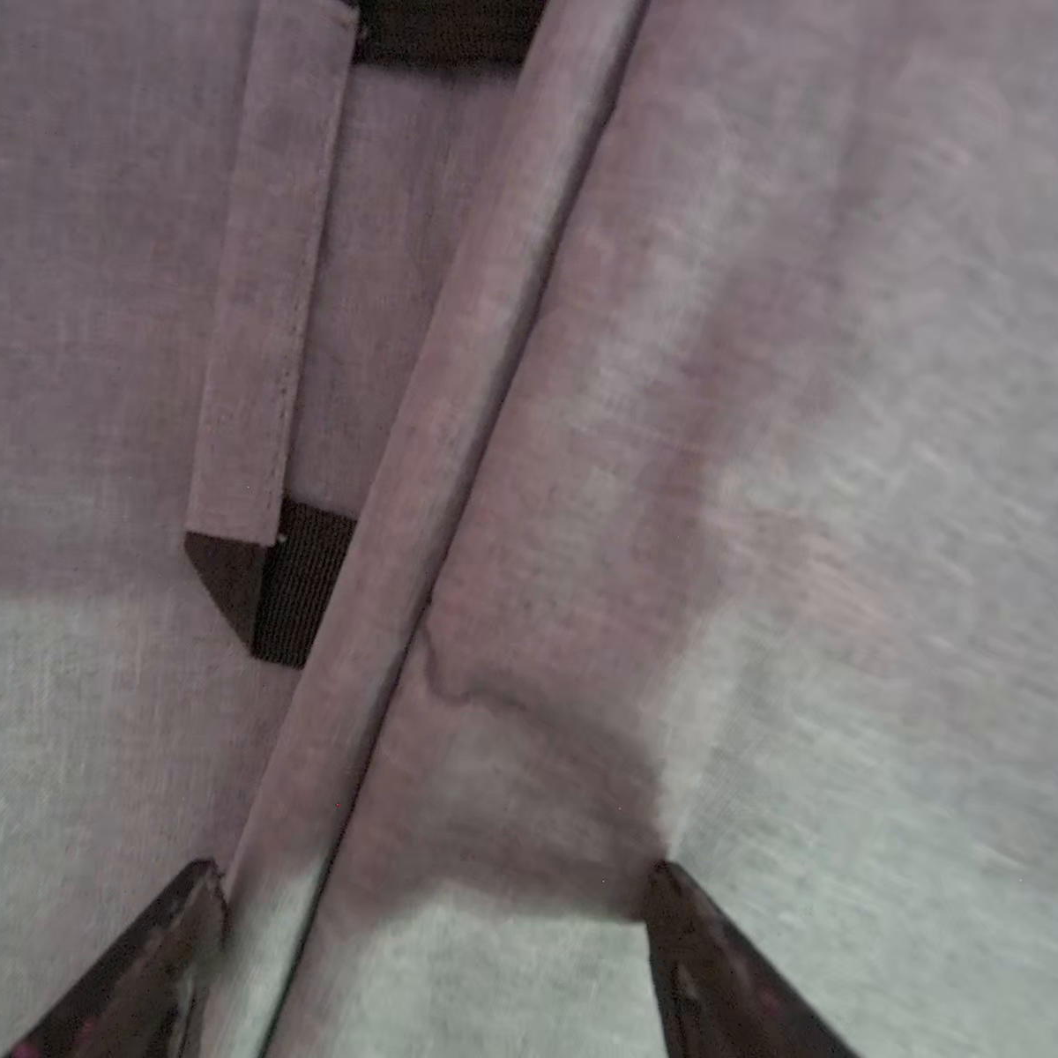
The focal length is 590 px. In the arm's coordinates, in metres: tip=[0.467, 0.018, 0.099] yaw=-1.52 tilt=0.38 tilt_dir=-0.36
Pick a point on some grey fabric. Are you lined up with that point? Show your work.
Grey fabric: at (298, 60)
Where the gripper would land: (447, 872)
Gap right in the image ≈ -0.022 m
Gap up in the image ≈ 0.127 m
Image right, in the arm's axes = (cos(yaw), sin(yaw)) = (cos(-1.52), sin(-1.52)) = (0.051, -0.999)
Image up, in the arm's axes = (-sin(yaw), cos(yaw)) = (0.999, 0.051)
Move = gap right · image right + gap up · image up = -0.022 · (0.051, -0.999) + 0.127 · (0.999, 0.051) = (0.126, 0.028) m
Goal = tip + move = (0.467, 0.018) + (0.126, 0.028) = (0.593, 0.046) m
Distance to move = √(0.126² + 0.028²) = 0.129 m
Lined up (within 0.02 m)? 0.129 ≥ 0.02, so no
